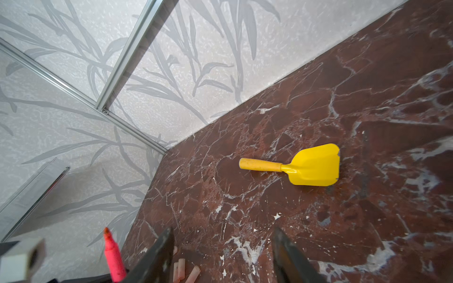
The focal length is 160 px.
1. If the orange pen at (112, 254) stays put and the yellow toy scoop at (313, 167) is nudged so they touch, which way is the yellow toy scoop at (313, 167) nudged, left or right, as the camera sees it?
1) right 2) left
2
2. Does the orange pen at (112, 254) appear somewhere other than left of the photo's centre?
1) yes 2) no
2
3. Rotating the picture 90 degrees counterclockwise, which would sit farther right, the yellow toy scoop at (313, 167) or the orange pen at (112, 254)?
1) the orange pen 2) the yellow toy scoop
1
